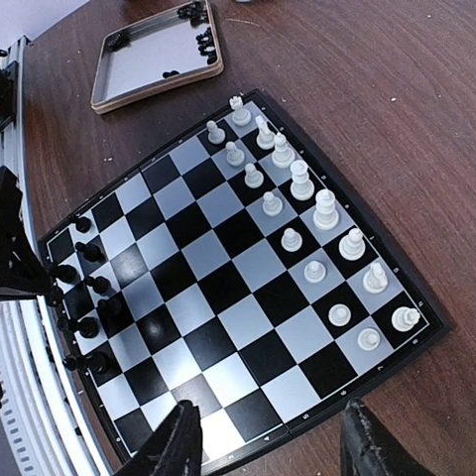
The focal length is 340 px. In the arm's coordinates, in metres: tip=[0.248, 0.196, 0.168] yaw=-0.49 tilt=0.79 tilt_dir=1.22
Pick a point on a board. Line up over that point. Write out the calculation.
Board: at (222, 327)
Spot straight below the gripper: (296, 384)
Error right in the picture ≈ -0.054 m
Error up in the picture ≈ 0.042 m
Picture right, in the arm's axes = (cos(yaw), sin(yaw)) = (cos(-0.49), sin(-0.49)) = (0.882, -0.471)
Picture up, in the arm's axes = (-sin(yaw), cos(yaw)) = (0.471, 0.882)
Move = error right × picture right + error up × picture up = -0.054 × (0.882, -0.471) + 0.042 × (0.471, 0.882) = (-0.028, 0.062) m
Target = tip + move = (0.248, 0.196) + (-0.028, 0.062) = (0.220, 0.258) m
Length of the move = √((-0.028)² + 0.062²) = 0.068 m
Lined up to begin with (within 0.02 m)? 0.068 ≥ 0.02, so no
